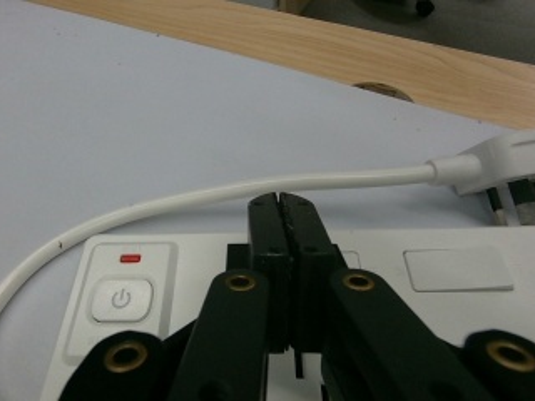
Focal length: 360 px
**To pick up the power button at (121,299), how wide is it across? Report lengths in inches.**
0.5 in

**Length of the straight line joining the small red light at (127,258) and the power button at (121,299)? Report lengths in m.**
0.014 m

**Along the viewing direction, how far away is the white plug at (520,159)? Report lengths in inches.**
5.0 in

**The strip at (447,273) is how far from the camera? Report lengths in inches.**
4.3 in

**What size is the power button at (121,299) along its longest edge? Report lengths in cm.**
1.8 cm

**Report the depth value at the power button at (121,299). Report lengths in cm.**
10.9 cm

